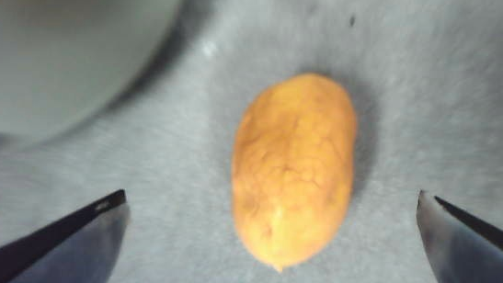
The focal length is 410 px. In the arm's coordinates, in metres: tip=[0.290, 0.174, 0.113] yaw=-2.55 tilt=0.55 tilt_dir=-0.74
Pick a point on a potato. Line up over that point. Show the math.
Potato: pixel (292, 166)
Going straight down, the gripper lands at: (288, 198)
Error right in the picture ~ 0.002 m
Error up in the picture ~ 0.013 m
Picture right, in the arm's axes = (cos(yaw), sin(yaw)) = (cos(-2.55), sin(-2.55)) = (-0.830, -0.558)
Picture up, in the arm's axes = (-sin(yaw), cos(yaw)) = (0.558, -0.830)
Move = error right * picture right + error up * picture up = 0.002 * (-0.830, -0.558) + 0.013 * (0.558, -0.830) = (0.006, -0.012) m
Goal = tip + move = (0.290, 0.174) + (0.006, -0.012) = (0.296, 0.162) m
Distance to move = sqrt(0.006**2 + (-0.012)**2) = 0.013 m
Lined up before the move (within 0.02 m)? 0.013 < 0.02, so yes
